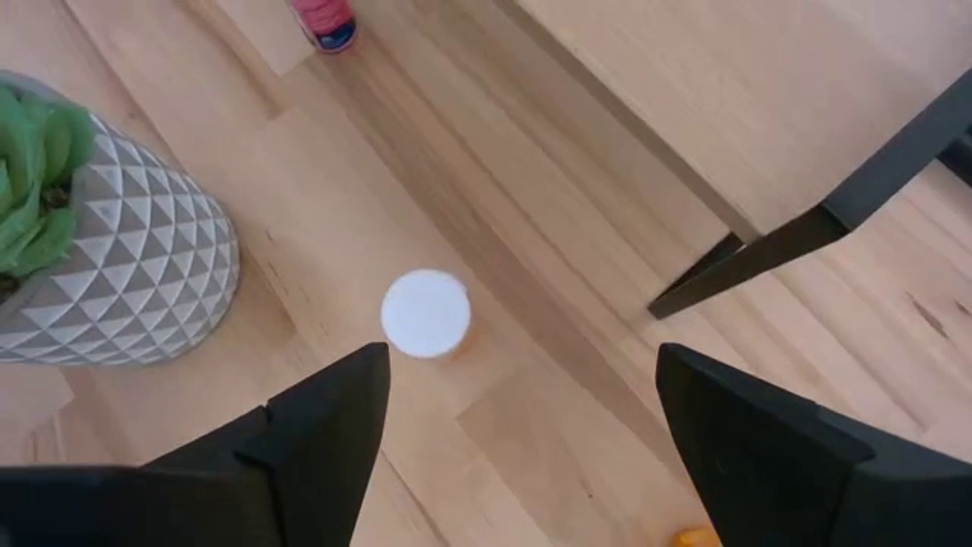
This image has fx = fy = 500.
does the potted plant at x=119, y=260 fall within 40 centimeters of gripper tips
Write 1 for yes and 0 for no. 1
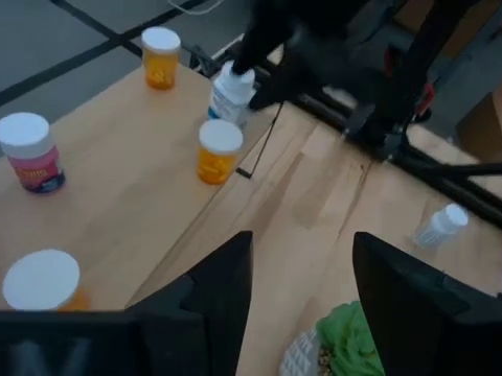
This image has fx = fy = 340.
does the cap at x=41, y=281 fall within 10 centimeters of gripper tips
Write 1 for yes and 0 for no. 0
